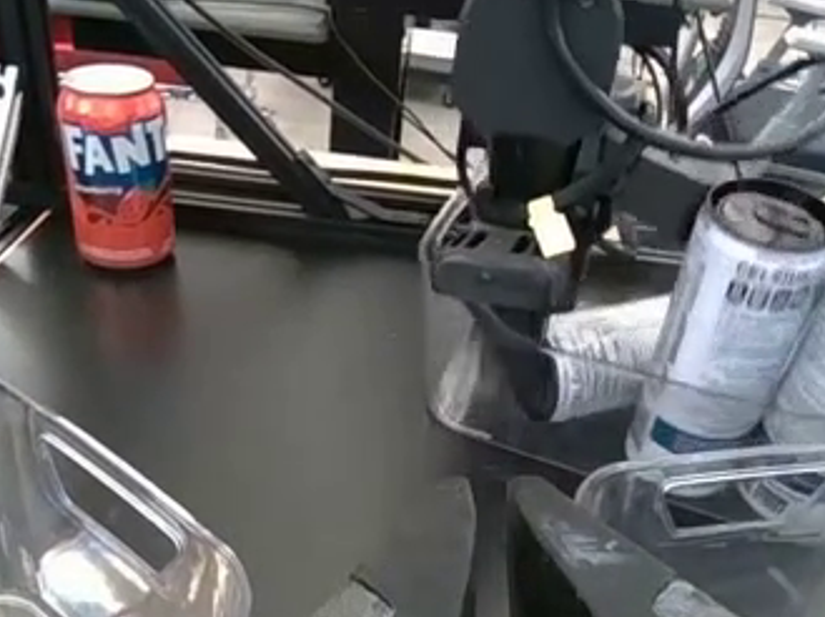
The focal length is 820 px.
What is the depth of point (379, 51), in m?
0.92
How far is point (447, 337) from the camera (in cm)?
45.5
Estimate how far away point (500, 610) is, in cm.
36.2
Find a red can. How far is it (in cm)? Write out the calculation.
Position in the image: (109, 106)
Opposite edges: (106, 66), (126, 266)
Apparent span = sqrt((126 - 106)^2 + (266 - 66)^2) = 201 px
Real span ≈ 12.7 cm
Depth = focal length * real span / apparent span = 820 * 12.7 / 201 = 51.8 cm
